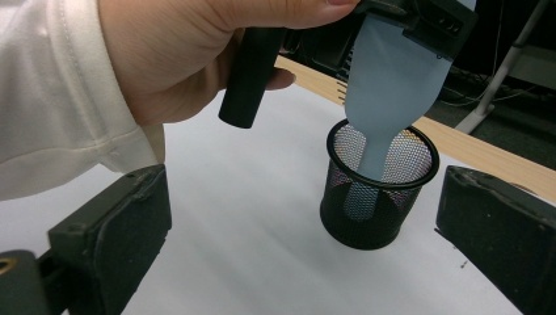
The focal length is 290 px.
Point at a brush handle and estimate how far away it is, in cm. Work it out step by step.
Location: (261, 42)
Edge pixels: (233, 67), (268, 80)
Size in the image = sqrt((268 - 233)**2 + (80 - 67)**2) = 37 px
Actual size ~ 2.3 cm
Distance = focal length * actual size / size in the image = 290 * 2.3 / 37 = 18.0 cm
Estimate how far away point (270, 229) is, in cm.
29.2
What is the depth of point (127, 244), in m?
0.064
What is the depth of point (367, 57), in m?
0.173
